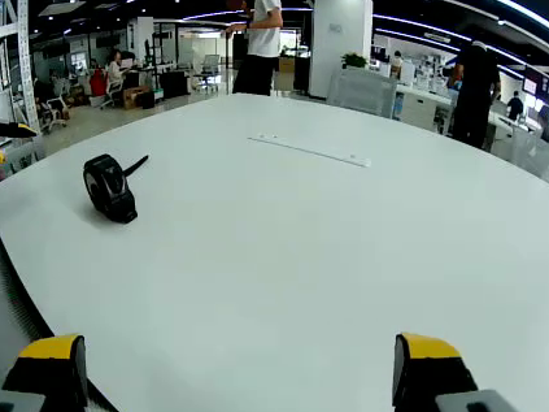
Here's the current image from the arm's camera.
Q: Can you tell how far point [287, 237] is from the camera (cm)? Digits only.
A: 35.0
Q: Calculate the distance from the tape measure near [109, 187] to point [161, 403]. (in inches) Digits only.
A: 11.1
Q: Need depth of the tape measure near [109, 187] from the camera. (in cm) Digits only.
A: 32.6
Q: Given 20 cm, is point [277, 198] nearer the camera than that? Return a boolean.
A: false
